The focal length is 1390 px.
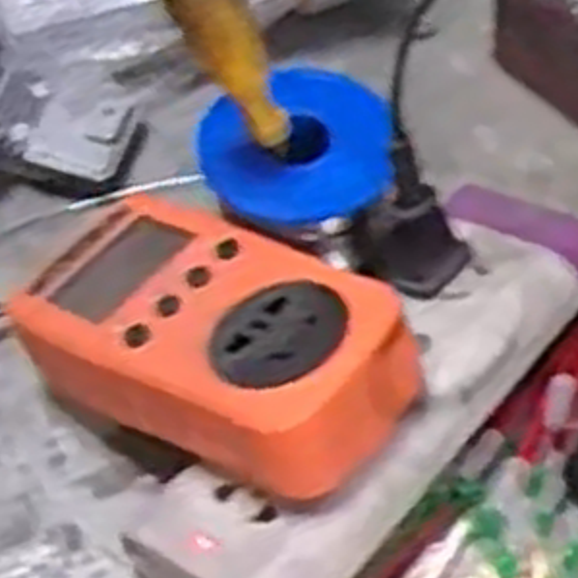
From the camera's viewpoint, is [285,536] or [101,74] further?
[101,74]

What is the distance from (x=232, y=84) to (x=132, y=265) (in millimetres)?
67

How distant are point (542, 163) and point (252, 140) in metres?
0.139

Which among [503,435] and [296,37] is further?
[296,37]

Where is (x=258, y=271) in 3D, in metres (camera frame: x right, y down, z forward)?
(-0.009, -0.005, 0.420)

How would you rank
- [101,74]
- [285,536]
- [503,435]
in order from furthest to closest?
[101,74] > [503,435] > [285,536]

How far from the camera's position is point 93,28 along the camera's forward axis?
525mm

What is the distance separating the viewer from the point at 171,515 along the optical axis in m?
0.409

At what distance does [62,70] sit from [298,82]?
0.371 feet

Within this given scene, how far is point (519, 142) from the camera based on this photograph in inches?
20.80

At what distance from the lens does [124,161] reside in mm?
515

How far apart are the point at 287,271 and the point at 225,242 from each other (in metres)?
0.023

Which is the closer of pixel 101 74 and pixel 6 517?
pixel 6 517

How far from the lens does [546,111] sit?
531mm

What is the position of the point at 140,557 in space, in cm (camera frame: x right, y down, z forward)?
(-4.4, 7.9, 42.0)

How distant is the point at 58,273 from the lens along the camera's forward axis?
17.51 inches

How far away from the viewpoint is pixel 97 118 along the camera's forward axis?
1.682ft

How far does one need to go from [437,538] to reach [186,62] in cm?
21.8

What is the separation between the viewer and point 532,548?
417 mm

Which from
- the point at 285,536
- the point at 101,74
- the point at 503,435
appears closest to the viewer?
the point at 285,536

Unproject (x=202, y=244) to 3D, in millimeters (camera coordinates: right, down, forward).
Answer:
(-27, -14, 432)

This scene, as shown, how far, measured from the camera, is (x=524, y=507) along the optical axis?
1.378 feet

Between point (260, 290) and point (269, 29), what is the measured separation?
179 mm
